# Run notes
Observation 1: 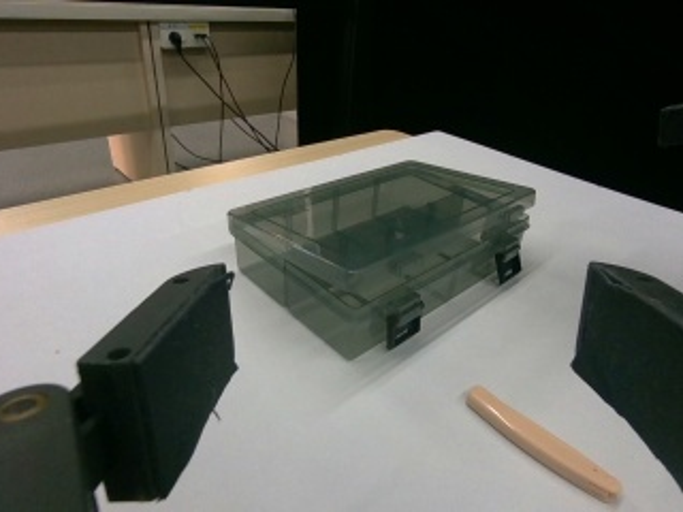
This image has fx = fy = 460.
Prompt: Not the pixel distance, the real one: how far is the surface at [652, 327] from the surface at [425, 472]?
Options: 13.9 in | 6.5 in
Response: 6.5 in

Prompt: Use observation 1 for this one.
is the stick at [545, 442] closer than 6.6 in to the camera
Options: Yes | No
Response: No

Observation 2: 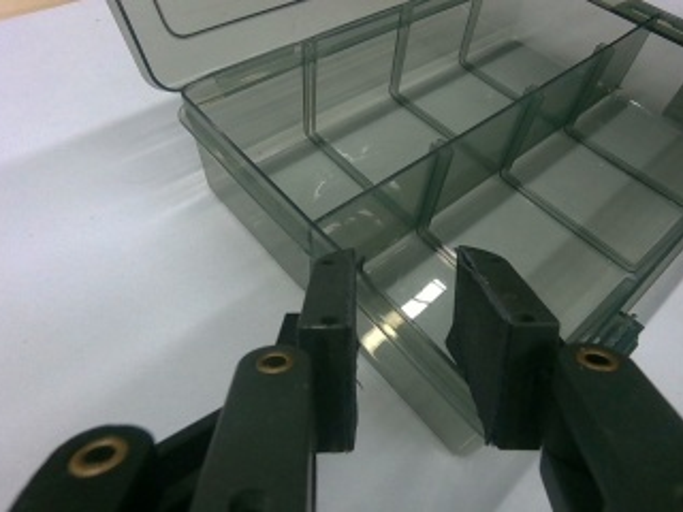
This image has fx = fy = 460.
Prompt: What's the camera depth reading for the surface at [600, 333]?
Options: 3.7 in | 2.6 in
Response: 3.7 in

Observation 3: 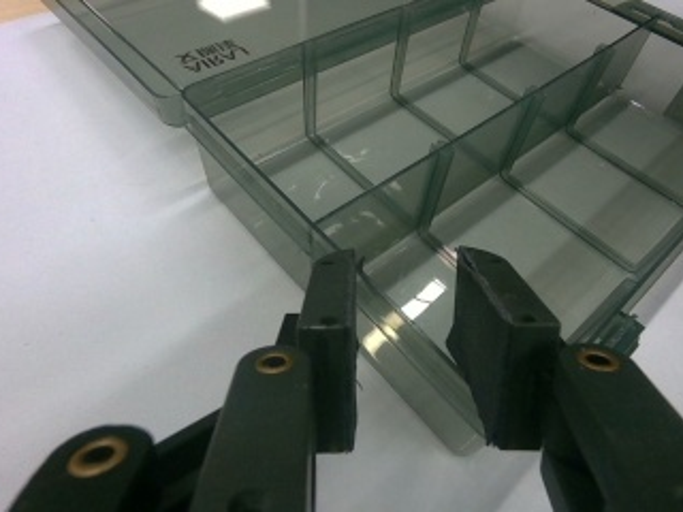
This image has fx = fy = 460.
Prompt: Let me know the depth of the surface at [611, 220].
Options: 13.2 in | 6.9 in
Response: 6.9 in

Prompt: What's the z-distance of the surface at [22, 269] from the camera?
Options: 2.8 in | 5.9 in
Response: 5.9 in

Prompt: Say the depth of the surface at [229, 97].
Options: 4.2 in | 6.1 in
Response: 6.1 in

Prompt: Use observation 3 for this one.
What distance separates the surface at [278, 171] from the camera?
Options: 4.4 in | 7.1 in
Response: 7.1 in

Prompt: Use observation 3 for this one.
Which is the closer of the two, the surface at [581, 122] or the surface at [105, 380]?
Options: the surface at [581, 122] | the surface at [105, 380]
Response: the surface at [105, 380]

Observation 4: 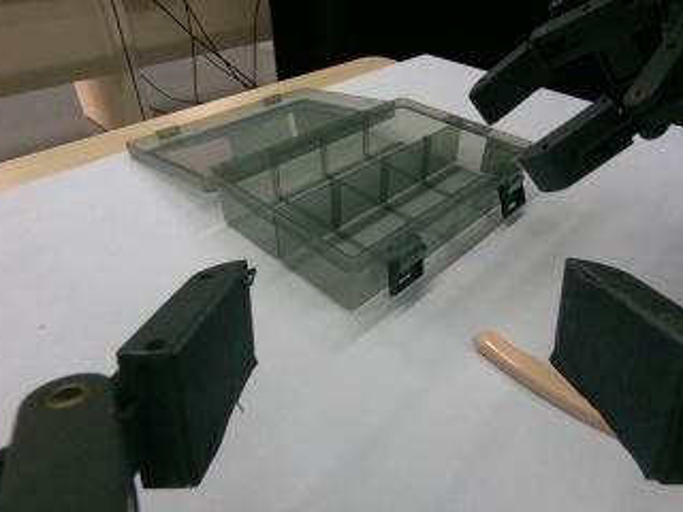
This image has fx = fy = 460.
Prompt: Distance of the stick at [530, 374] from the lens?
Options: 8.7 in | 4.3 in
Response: 8.7 in

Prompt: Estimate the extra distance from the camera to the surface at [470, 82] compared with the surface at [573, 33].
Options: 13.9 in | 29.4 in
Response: 13.9 in

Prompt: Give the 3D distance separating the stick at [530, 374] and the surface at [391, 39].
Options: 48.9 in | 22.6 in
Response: 48.9 in

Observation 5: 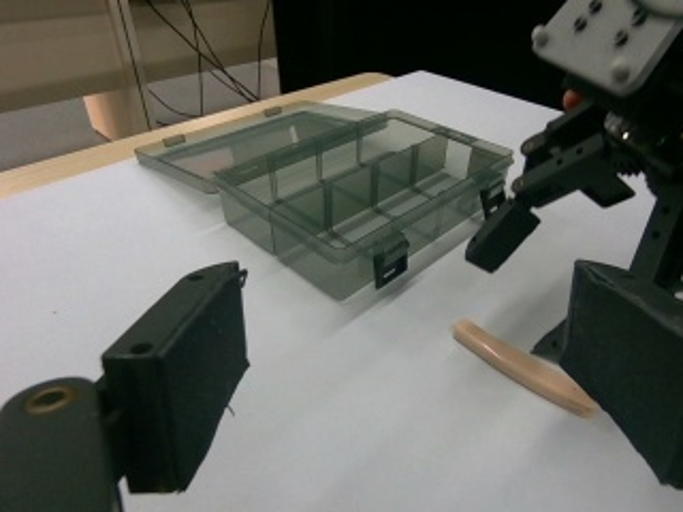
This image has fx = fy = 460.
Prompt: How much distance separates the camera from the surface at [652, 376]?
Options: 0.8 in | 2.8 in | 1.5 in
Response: 2.8 in

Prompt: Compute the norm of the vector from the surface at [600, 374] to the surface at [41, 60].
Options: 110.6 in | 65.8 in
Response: 65.8 in

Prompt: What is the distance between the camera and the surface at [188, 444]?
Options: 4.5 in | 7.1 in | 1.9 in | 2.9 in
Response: 2.9 in

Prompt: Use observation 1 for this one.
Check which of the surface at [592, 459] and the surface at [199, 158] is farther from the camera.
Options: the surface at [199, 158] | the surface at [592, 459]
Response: the surface at [199, 158]

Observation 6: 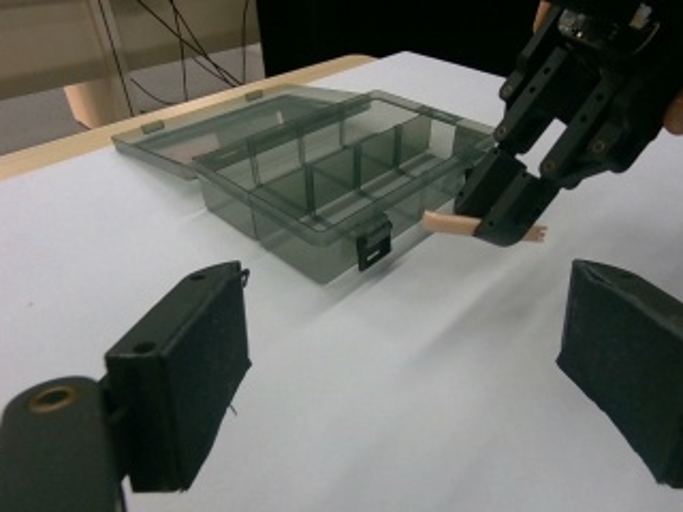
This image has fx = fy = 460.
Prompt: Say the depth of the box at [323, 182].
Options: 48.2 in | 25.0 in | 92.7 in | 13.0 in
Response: 13.0 in

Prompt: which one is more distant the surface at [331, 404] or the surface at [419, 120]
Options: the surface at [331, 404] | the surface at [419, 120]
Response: the surface at [419, 120]

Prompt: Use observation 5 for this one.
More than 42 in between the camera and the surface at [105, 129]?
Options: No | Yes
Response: Yes

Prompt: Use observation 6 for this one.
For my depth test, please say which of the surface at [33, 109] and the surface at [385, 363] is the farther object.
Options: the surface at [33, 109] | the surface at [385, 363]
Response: the surface at [33, 109]

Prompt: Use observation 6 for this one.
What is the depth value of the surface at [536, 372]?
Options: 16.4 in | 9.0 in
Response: 9.0 in

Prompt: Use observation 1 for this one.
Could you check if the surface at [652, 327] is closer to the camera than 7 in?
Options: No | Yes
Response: Yes

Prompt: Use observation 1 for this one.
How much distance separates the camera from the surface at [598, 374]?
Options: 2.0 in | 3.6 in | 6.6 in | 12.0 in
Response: 3.6 in

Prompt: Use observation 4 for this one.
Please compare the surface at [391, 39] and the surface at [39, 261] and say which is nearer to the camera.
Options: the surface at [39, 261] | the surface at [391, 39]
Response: the surface at [39, 261]

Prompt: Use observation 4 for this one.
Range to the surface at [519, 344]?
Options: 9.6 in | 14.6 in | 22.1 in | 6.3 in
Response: 9.6 in

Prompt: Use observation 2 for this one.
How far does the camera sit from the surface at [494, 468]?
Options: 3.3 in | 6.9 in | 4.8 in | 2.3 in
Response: 4.8 in

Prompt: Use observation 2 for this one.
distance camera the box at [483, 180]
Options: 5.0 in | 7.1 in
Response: 7.1 in

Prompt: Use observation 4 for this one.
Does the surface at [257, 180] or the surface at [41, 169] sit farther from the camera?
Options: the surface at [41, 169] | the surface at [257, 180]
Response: the surface at [41, 169]

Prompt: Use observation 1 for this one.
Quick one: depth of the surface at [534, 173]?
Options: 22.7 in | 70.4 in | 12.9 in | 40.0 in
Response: 22.7 in

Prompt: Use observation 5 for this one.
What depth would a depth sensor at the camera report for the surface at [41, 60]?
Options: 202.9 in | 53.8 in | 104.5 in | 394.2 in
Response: 53.8 in

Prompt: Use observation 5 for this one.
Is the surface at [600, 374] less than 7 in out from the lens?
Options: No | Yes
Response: Yes

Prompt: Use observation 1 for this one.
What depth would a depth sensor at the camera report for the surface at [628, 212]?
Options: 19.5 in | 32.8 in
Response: 19.5 in

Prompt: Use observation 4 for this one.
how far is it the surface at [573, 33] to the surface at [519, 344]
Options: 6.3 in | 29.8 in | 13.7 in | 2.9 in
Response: 6.3 in

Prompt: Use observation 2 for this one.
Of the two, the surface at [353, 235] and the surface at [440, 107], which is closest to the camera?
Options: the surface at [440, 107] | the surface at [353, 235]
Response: the surface at [353, 235]

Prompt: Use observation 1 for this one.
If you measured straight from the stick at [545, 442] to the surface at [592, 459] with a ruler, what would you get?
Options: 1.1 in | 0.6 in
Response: 1.1 in

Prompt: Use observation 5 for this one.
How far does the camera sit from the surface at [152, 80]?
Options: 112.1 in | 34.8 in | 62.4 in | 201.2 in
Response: 62.4 in

